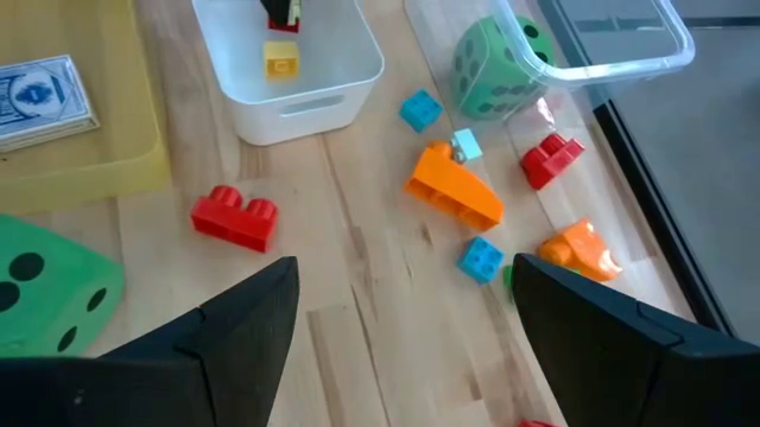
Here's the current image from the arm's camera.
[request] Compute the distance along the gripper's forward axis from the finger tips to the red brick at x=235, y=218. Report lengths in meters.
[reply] 0.189
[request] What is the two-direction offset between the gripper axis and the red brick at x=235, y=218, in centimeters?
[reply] left by 12.4, down by 5.8
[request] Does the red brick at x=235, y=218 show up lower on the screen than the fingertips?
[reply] no
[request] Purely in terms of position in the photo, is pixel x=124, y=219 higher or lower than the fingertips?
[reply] higher
